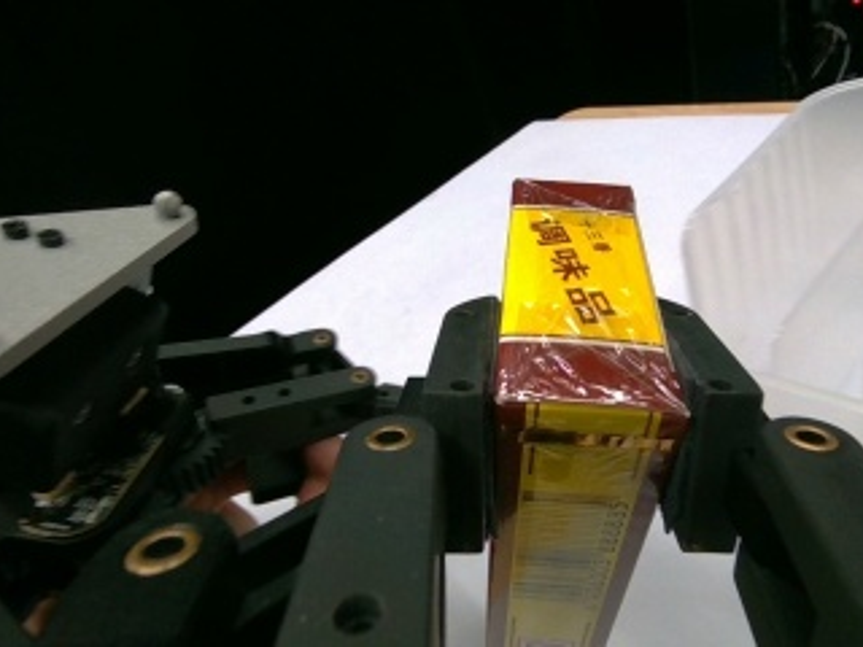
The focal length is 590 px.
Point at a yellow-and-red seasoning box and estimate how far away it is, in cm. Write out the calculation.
Position in the image: (589, 392)
Edge pixels: (501, 412), (687, 418)
Apparent size = √((687 - 501)² + (418 - 412)²) = 186 px
True size ≈ 2.3 cm
Depth = focal length · true size / apparent size = 590 · 2.3 / 186 = 7.3 cm
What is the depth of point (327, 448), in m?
0.183
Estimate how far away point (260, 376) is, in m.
0.183
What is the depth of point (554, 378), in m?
0.076
